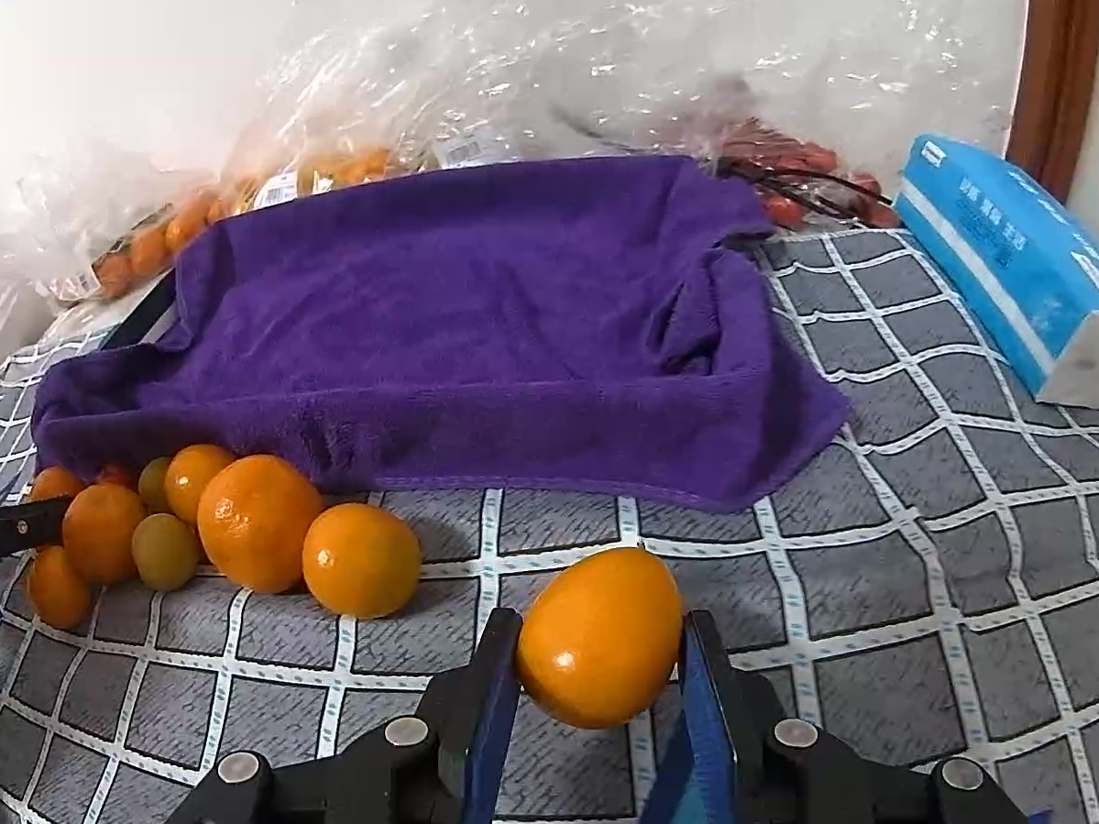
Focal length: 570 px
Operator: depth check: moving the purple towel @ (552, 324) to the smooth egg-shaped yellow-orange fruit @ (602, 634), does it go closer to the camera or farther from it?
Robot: closer
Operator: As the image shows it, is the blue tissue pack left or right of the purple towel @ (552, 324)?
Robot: right
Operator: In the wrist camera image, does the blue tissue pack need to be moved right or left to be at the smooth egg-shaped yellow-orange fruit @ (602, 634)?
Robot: left
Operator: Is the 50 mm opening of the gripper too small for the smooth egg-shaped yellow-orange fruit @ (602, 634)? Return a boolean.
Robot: false
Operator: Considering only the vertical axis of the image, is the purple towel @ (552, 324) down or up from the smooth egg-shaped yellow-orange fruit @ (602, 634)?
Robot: up
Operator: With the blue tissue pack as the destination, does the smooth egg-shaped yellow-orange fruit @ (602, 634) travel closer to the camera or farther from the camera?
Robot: farther
